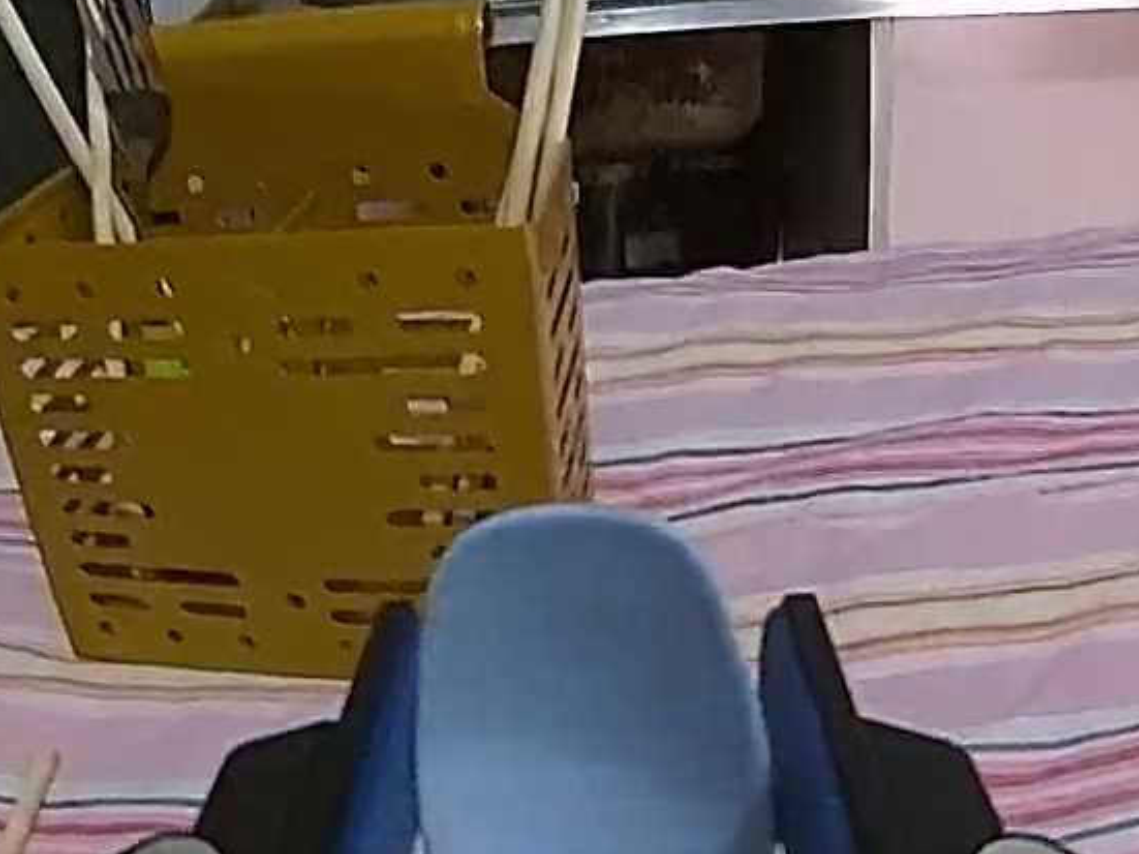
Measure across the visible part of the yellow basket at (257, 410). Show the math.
True size ≈ 18.2 cm
Opposite edges: (247, 19), (300, 673)
Apparent size = √((300 − 247)² + (673 − 19)²) = 656 px
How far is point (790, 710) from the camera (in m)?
0.099
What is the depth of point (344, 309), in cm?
28.9
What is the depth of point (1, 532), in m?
0.397
